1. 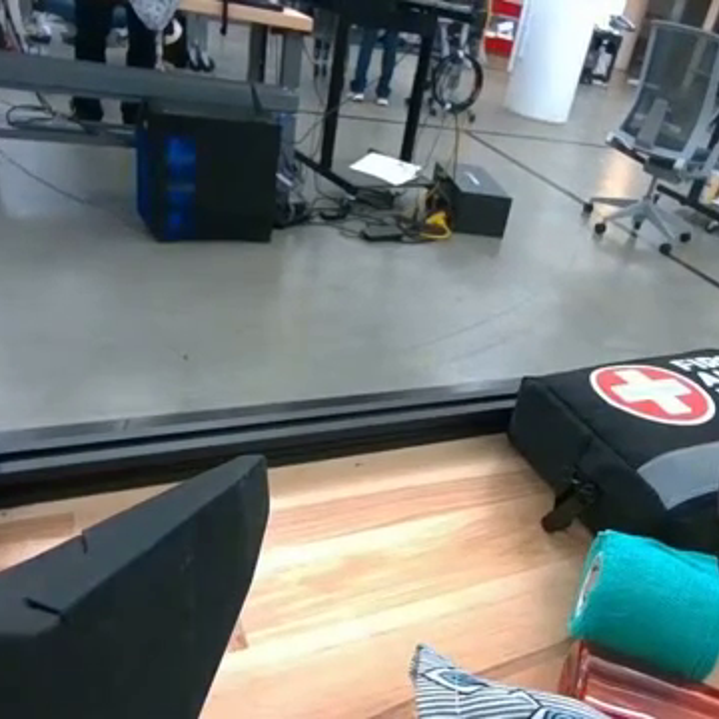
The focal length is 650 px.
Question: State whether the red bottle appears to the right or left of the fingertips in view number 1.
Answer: right

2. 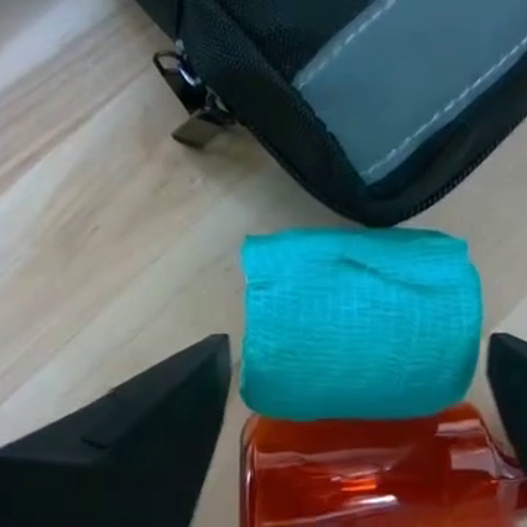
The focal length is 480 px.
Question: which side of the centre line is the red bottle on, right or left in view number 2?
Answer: right

